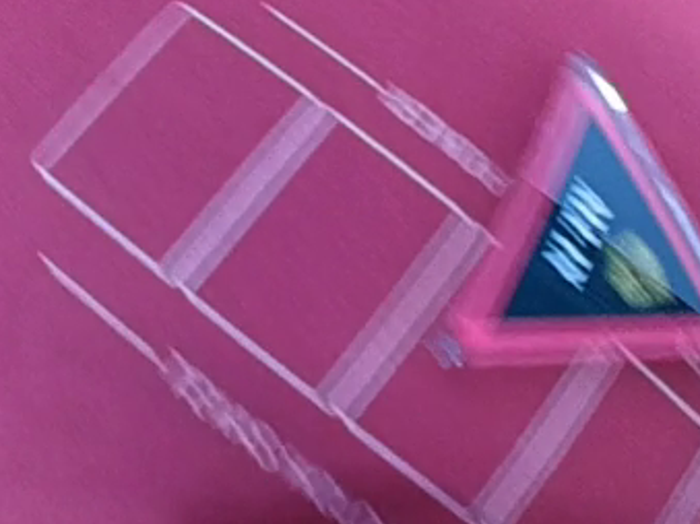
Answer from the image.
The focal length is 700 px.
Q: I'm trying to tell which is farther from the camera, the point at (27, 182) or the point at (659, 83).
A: the point at (659, 83)
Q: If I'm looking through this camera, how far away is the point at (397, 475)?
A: 0.13 meters
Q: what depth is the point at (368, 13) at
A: 0.14 meters
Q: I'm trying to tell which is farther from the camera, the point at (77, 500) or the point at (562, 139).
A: the point at (562, 139)
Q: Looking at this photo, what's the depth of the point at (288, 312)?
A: 0.13 meters
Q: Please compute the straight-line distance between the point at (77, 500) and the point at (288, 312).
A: 0.05 meters
